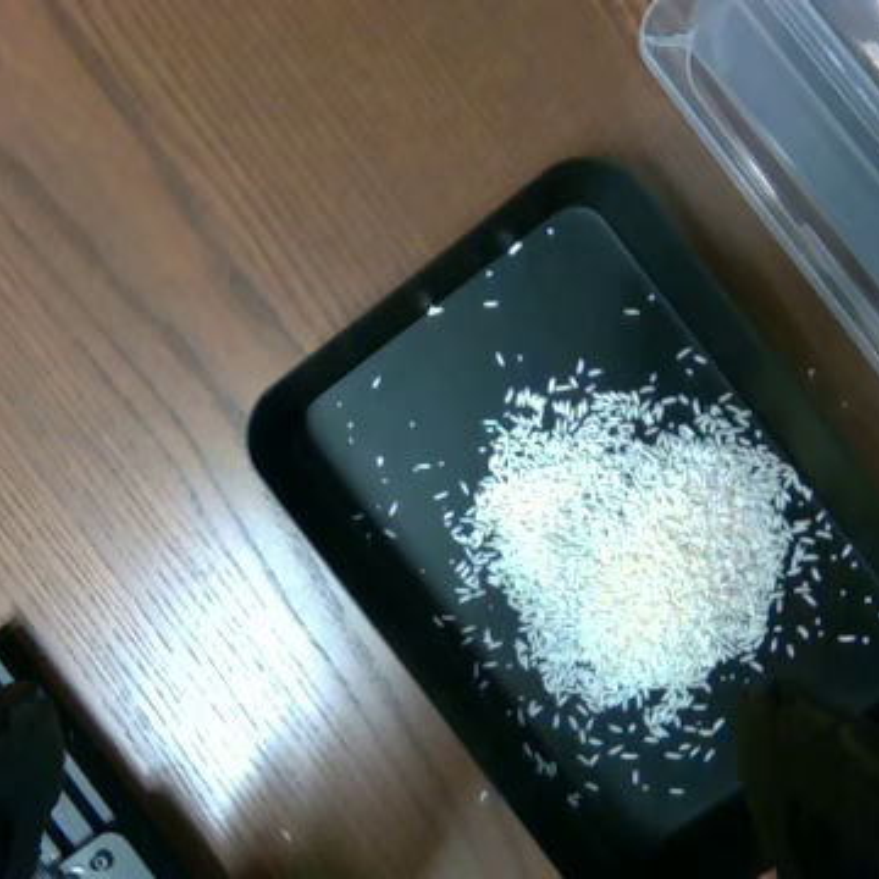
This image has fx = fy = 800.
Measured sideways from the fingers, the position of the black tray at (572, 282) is 0.08 meters to the right.
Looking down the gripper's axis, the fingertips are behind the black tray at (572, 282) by 0.27 meters.
